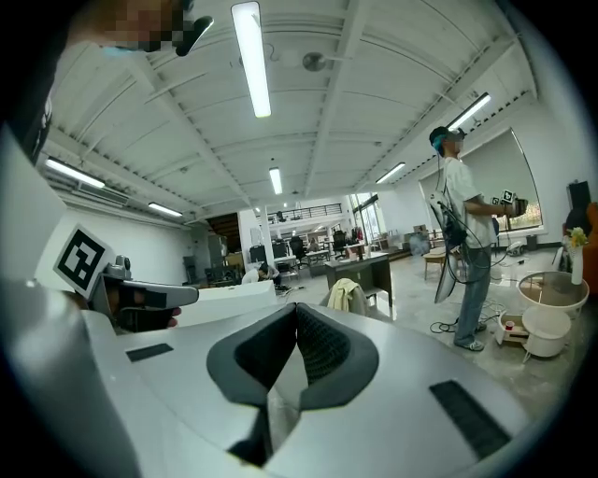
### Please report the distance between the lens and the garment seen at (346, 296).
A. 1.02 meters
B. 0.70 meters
B

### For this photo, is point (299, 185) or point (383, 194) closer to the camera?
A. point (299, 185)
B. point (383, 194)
A

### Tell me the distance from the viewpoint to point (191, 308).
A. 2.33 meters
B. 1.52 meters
B

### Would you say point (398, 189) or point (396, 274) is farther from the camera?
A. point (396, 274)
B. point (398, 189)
B

